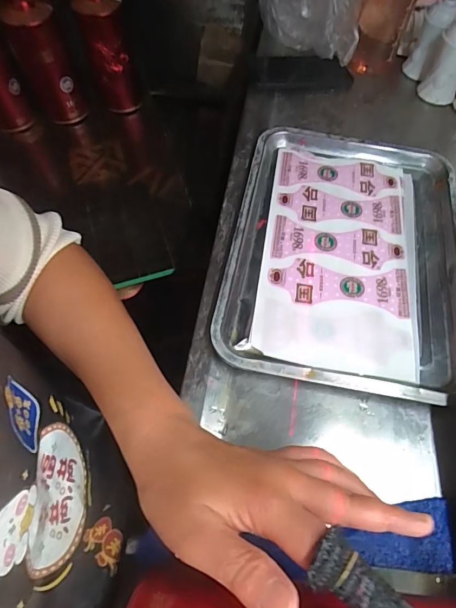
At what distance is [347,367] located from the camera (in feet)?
1.179

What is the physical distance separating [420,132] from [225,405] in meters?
0.497

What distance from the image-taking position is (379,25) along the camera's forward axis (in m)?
0.575

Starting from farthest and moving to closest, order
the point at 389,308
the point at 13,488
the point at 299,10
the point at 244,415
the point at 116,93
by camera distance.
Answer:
the point at 116,93 → the point at 299,10 → the point at 389,308 → the point at 244,415 → the point at 13,488

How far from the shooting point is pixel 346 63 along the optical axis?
0.622m

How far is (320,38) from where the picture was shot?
59.5cm

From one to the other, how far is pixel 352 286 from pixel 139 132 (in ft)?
2.111

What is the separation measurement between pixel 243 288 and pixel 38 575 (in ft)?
0.905

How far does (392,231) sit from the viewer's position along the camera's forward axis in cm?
45.5

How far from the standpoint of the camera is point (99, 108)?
0.808m

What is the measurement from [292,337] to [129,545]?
0.703ft

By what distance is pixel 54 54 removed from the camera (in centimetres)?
78.0

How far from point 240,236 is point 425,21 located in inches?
20.63

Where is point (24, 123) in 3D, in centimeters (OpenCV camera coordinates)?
(-39.1, -35.1, 78.6)

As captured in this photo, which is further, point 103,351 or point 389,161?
point 389,161

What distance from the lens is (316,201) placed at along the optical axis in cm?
47.9

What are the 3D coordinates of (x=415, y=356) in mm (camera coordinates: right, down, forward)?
(186, 52, 371)

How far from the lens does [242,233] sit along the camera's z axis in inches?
16.93

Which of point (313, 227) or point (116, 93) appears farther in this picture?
point (116, 93)

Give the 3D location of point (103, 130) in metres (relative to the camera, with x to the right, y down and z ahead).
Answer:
(-0.255, -0.363, 0.830)

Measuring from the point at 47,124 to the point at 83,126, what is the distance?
0.232 ft

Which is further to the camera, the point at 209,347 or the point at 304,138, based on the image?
the point at 304,138

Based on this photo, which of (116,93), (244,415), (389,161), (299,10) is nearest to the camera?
(244,415)
